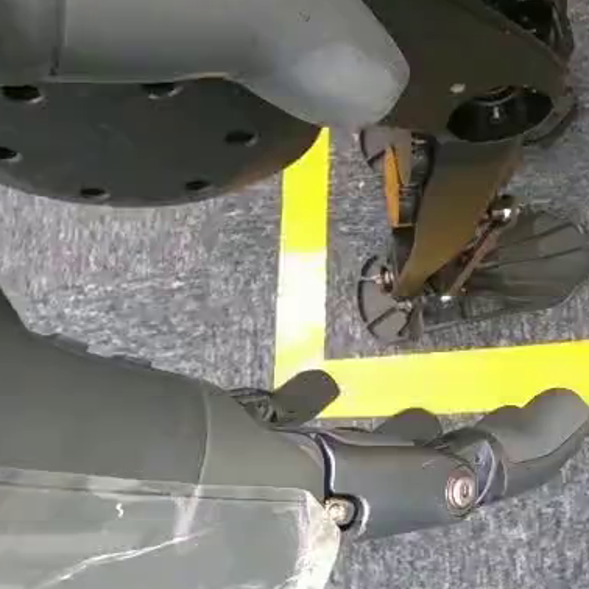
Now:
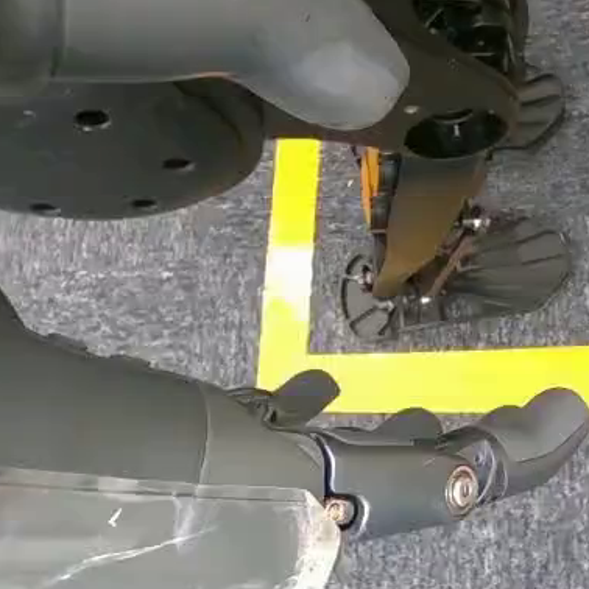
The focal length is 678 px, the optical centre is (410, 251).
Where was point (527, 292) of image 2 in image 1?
[548, 286]
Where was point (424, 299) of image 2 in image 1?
[445, 298]
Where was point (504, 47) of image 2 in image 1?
[549, 21]
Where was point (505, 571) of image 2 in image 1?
[538, 571]
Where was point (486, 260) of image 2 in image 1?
[506, 256]
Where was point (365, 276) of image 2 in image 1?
[383, 276]
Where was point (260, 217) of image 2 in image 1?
[271, 222]
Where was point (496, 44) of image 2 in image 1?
[540, 19]
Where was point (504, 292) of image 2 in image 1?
[524, 287]
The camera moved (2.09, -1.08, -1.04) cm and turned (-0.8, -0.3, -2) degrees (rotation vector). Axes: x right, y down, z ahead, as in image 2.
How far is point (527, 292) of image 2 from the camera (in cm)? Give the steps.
Match in image 1: (548, 286)
Lens distortion: small
With the camera's turn undone = (548, 286) rotated by (0.8, 0.3, 2) degrees = (550, 281)
Shift in x = 550 - 527 = 23 px
Pixels from centre = 550 - 410 = 140 px
Depth = (focal length * move right - pixels from centre * move ahead) / shift = (678 * 2.09 - 140 * (-1.04)) / 23 = (1417.02 - (-145.6)) / 23 = 1562.62 / 23 = 67.9 cm
